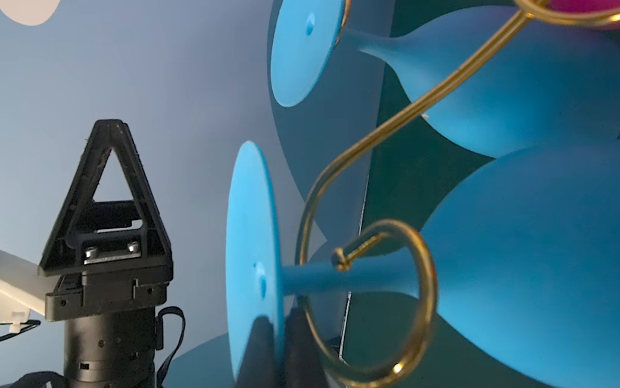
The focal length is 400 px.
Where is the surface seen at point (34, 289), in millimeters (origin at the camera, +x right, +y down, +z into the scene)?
(-165, 52, 240)

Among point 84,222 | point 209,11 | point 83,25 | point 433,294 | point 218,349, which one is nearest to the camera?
point 433,294

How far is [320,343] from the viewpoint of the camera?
9.3 centimetres

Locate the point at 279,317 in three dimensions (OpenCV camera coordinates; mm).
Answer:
(-7, 23, 90)

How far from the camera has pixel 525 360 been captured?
12.3 cm

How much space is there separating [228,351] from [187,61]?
0.433m

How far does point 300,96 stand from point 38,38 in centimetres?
48.3

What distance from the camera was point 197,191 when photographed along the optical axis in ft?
2.020

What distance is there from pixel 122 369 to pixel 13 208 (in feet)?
1.237

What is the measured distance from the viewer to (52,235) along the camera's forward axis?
0.678 ft

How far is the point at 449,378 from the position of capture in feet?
1.713

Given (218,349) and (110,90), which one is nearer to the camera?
(110,90)

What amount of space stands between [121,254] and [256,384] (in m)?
0.167

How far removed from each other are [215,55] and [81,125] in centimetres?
21.5

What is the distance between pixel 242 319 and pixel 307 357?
4.2 centimetres

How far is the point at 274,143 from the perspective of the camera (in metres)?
0.662

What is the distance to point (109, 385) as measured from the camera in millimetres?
256

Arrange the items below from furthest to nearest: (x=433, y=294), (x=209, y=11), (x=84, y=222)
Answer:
(x=209, y=11) > (x=84, y=222) > (x=433, y=294)

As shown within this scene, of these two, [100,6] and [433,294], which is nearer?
[433,294]

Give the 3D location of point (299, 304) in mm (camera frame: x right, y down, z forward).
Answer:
(-3, 24, 106)

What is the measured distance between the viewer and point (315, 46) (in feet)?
0.564

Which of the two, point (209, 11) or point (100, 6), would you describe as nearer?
point (100, 6)

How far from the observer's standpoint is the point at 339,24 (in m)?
0.158
